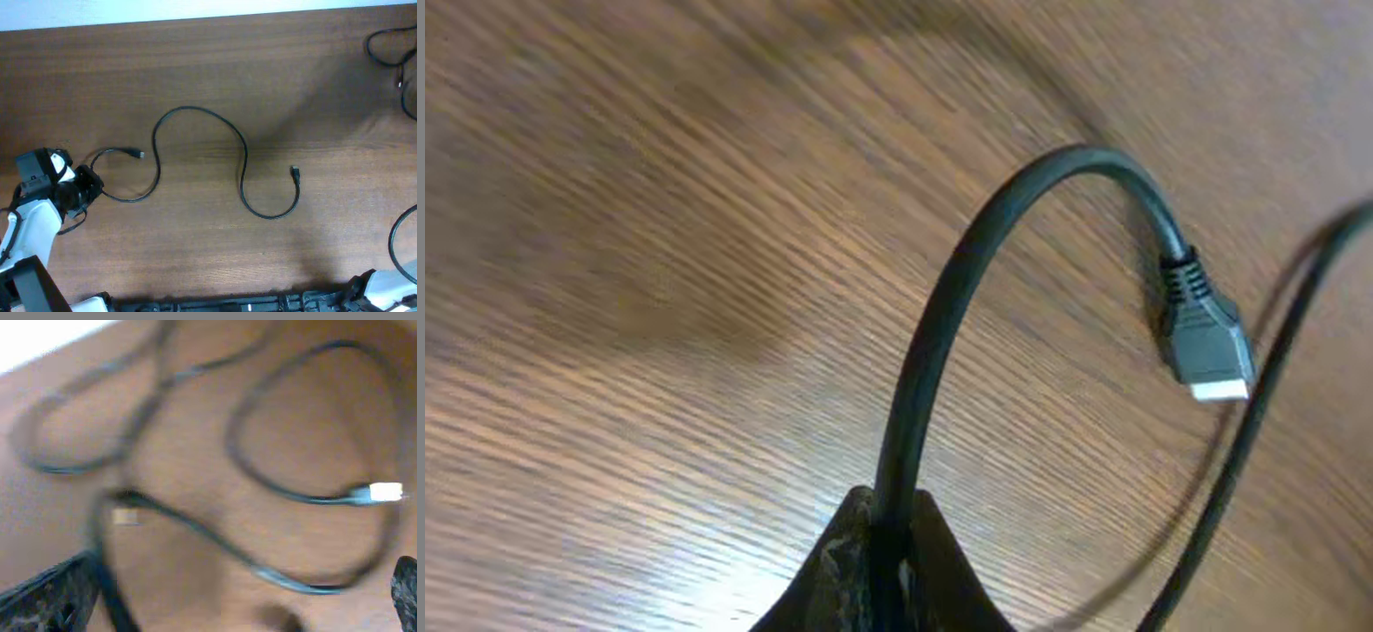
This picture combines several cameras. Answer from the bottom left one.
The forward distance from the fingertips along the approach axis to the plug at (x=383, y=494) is 131 mm.
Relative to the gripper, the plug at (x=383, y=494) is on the right.
